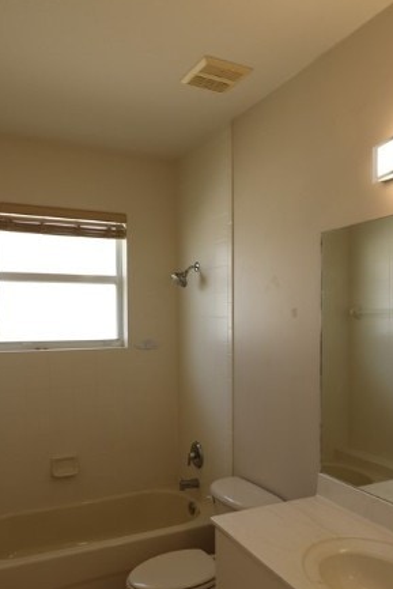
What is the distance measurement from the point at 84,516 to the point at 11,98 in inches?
96.1

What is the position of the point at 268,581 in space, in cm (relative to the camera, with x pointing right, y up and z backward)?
(22, -87, -129)

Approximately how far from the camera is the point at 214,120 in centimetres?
263

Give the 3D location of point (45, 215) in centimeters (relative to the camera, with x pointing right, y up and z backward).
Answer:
(-94, 47, -288)

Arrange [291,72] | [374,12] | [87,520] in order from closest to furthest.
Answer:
[374,12] → [291,72] → [87,520]

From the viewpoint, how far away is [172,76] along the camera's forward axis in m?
2.17

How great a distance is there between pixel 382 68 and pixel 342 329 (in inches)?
37.2

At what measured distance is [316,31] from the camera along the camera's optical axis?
1.85 meters

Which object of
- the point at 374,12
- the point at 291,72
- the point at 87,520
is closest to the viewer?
the point at 374,12

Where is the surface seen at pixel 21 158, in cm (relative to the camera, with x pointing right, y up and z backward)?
(-107, 80, -285)

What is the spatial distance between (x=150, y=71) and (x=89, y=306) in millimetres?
1516

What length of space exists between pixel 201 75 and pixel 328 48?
531 mm

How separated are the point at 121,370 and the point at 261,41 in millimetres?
2027

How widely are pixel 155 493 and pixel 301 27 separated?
8.89 ft

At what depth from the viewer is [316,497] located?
1.80m

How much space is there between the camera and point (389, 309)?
1.66 metres

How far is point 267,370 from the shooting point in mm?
2269

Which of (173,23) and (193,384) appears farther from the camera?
(193,384)

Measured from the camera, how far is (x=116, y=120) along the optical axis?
262cm

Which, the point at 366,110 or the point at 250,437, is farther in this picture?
the point at 250,437

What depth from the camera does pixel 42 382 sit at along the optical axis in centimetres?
280

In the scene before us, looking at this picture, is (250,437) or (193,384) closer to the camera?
(250,437)

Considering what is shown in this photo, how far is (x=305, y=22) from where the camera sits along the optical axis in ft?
5.87
